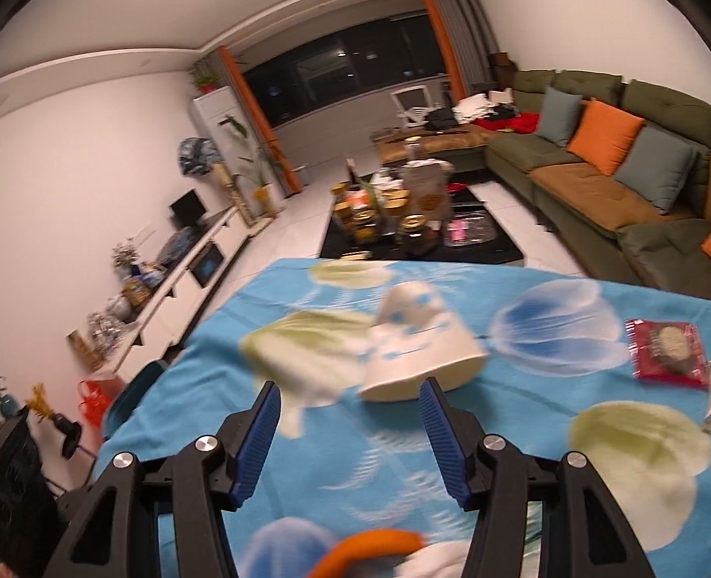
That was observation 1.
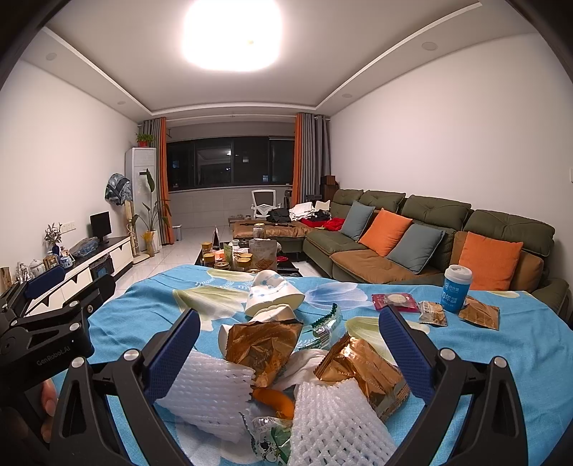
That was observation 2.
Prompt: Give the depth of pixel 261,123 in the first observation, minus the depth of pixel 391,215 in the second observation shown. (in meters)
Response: 1.283m.

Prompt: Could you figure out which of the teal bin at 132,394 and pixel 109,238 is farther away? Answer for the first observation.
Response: Pixel 109,238.

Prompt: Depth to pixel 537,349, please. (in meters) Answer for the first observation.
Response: 0.189m.

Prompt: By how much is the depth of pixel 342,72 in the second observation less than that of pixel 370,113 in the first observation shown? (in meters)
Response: 1.965m.

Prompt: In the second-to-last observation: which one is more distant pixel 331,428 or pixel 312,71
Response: Pixel 312,71.

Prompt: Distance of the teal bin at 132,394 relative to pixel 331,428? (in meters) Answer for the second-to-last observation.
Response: 0.500m.

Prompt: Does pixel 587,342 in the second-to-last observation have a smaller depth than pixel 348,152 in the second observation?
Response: Yes.

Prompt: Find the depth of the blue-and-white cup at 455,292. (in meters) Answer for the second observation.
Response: 0.290m.

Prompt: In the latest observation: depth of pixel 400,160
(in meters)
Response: 1.938m.

